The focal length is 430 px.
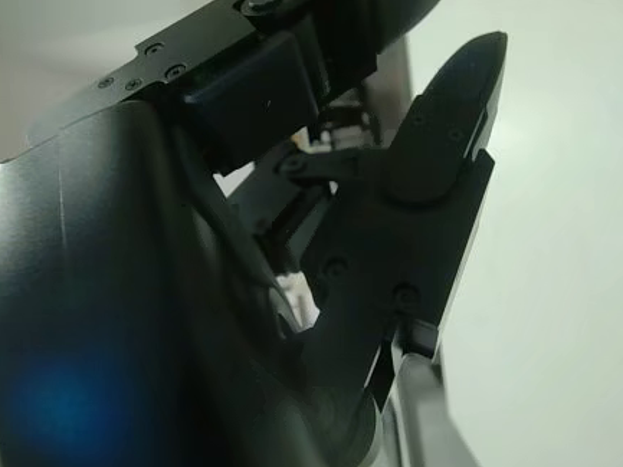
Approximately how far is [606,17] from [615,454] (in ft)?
1.05

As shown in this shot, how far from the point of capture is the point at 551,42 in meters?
0.29

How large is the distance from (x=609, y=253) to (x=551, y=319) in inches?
4.41

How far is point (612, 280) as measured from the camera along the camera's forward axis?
293 millimetres

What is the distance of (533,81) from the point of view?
1.051 feet

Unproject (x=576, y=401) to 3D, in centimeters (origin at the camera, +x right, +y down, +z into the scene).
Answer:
(22.9, 14.5, 37.7)

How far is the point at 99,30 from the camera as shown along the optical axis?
280.2cm

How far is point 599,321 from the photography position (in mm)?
319

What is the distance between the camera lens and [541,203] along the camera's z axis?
0.35 metres

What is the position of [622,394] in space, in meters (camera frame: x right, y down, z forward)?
(0.223, 0.115, 0.312)

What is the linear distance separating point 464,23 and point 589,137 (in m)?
0.19

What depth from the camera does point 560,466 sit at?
431 mm

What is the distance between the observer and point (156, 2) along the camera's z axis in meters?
2.75

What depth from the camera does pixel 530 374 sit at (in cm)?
45.0

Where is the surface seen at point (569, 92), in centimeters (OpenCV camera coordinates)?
(17.3, -9.5, 28.5)

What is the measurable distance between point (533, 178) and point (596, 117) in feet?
0.30
